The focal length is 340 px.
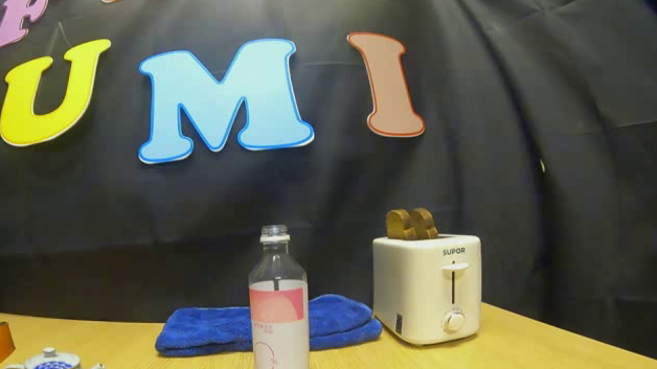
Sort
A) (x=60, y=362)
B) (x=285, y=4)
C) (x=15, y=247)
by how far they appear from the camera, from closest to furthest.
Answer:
(x=60, y=362) < (x=15, y=247) < (x=285, y=4)

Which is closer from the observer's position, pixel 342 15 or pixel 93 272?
pixel 93 272

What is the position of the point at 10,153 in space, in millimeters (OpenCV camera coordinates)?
(-720, -129, 512)

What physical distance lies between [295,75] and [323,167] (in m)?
0.24

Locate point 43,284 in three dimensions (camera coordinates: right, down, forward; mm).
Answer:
(-601, 228, 483)

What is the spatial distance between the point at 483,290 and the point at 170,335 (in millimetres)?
670

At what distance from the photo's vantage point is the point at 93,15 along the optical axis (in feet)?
2.10

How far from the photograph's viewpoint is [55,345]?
34.2 centimetres

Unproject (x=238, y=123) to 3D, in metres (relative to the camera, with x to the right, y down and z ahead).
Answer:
(-0.174, -0.142, 0.642)

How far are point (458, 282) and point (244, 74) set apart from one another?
60.0cm

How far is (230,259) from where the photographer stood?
0.59m

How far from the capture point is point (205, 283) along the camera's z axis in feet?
1.87

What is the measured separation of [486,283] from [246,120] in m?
0.67

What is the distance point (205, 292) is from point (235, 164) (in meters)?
0.29

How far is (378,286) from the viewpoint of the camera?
1.809 ft

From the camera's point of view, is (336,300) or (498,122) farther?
(498,122)

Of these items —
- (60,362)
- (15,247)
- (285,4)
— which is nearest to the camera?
(60,362)

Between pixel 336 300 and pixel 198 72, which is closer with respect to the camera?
pixel 336 300

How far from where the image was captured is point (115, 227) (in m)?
0.55

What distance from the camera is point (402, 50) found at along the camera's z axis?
2.562 ft

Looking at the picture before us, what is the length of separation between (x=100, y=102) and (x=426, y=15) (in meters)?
0.90

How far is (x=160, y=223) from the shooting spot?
0.57 meters

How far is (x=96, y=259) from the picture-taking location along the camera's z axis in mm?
525
